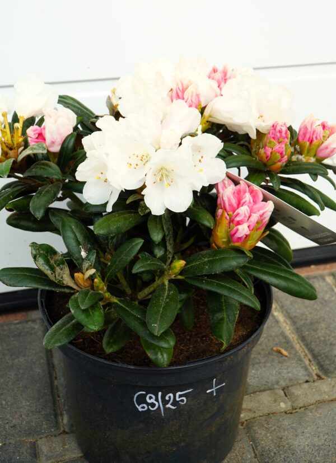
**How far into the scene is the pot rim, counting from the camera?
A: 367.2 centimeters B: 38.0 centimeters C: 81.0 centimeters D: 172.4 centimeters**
C

